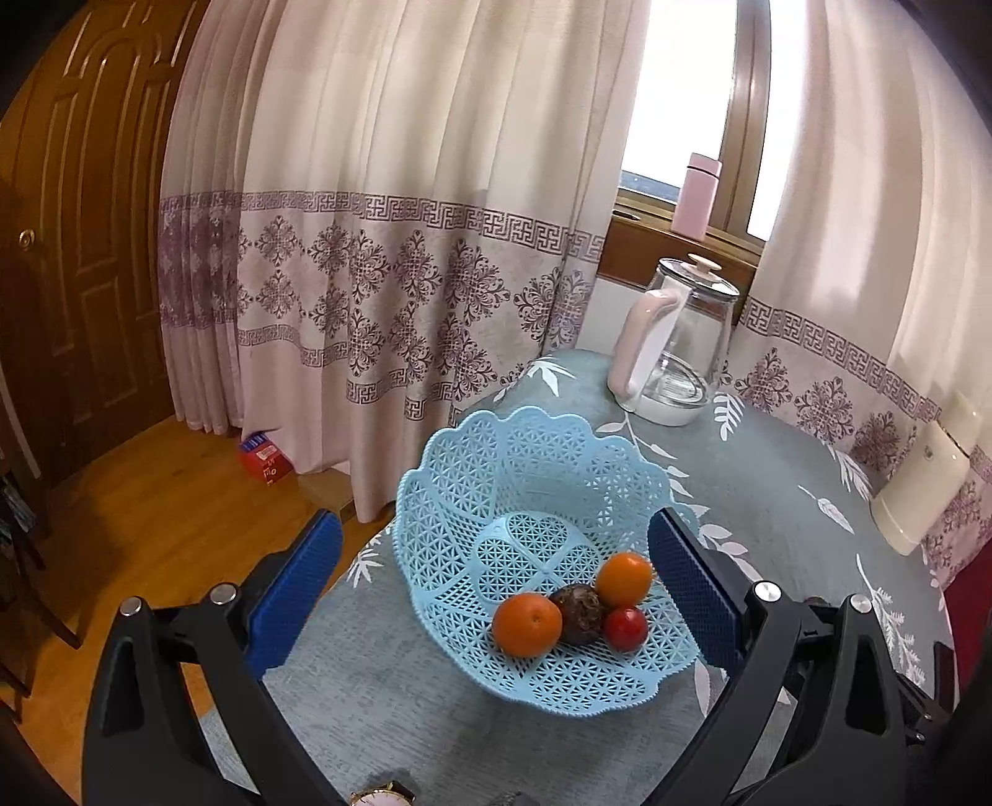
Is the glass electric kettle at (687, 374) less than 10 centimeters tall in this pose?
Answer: No.
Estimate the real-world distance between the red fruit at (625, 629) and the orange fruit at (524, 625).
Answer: 6.6 centimeters.
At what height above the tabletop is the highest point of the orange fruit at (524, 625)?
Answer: 3.5 centimeters.
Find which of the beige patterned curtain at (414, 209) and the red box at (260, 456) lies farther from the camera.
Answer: The red box.
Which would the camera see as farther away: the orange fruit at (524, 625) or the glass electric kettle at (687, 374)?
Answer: The glass electric kettle.
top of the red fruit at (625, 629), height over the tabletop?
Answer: 2.6 centimeters.
